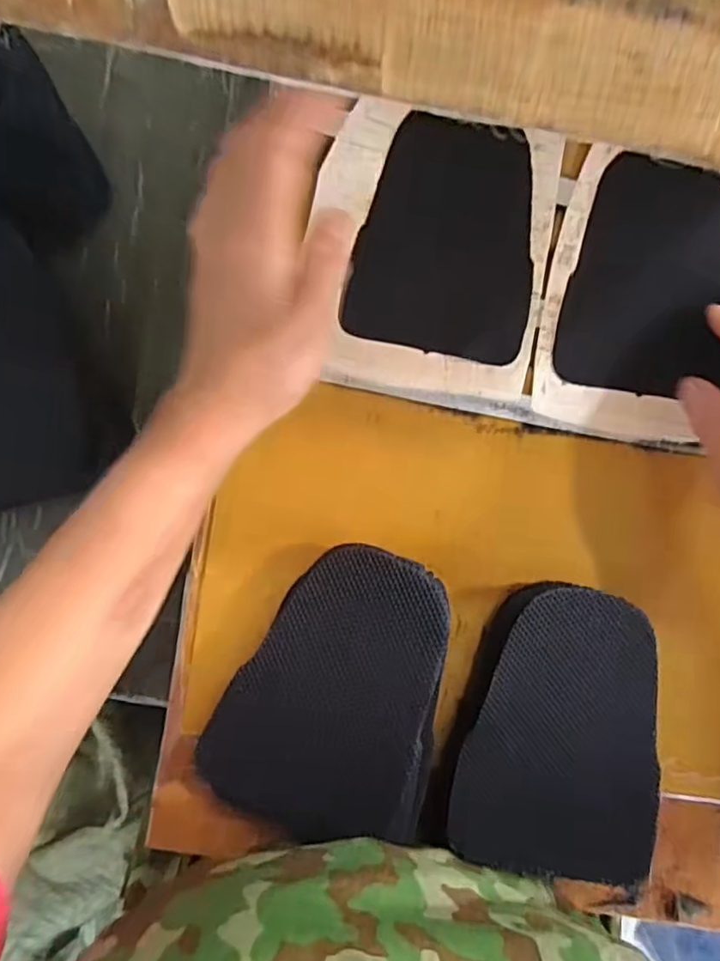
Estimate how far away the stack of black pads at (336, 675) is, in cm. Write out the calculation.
Edges: (340, 545), (340, 840)
Physical span ~ 15.9 cm
Span in pixels = 840 - 545 = 295 px
Focal length ~ 610 px
Depth = focal length * physical span / span in pixels = 610 * 15.9 / 295 = 32.9 cm
